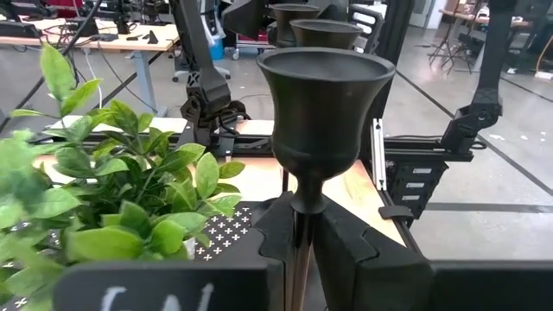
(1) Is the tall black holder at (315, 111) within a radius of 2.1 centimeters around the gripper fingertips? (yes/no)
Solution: No
